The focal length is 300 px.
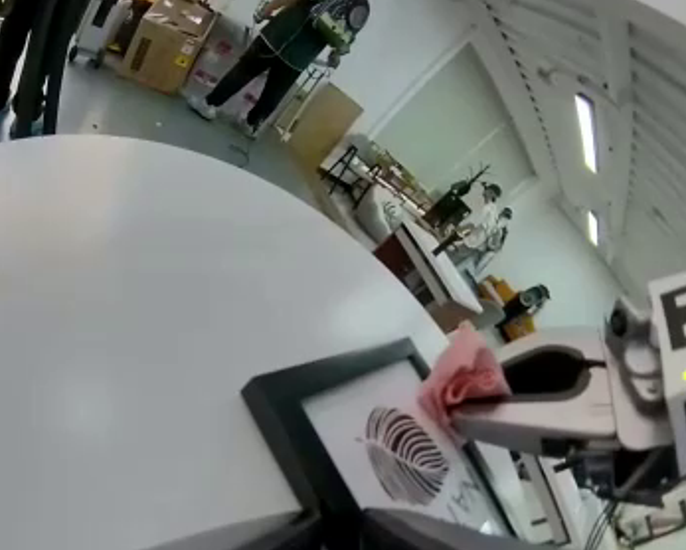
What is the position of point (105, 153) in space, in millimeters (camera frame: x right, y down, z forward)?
(-142, -84, 159)

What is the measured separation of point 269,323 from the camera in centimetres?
15.3

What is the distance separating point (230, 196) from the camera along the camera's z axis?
217mm

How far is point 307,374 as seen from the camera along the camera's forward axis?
0.436 feet

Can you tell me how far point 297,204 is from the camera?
0.290m

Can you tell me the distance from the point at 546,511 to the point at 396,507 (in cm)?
148.7

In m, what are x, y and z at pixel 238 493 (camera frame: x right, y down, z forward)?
(-0.037, 0.073, 0.080)

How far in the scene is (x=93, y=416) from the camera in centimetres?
6.9

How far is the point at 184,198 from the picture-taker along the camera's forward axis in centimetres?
17.9

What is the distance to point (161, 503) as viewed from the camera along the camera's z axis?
0.206ft

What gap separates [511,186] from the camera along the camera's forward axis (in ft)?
15.896

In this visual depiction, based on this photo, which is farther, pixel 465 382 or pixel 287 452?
pixel 465 382

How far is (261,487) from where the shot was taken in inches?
3.43

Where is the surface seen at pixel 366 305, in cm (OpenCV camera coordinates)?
(1.9, 2.4, 24.3)

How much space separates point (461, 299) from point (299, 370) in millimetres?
1483

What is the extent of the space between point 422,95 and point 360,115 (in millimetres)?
912

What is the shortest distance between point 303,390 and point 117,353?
7.7 centimetres

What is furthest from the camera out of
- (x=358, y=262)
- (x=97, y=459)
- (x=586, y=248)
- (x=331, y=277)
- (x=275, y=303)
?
(x=586, y=248)

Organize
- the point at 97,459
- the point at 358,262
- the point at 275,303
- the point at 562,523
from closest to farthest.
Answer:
1. the point at 97,459
2. the point at 275,303
3. the point at 358,262
4. the point at 562,523

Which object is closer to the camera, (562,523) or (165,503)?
(165,503)

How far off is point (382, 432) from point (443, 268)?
1.593m

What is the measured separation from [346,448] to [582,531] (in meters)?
1.660

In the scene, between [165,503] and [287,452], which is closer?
[165,503]
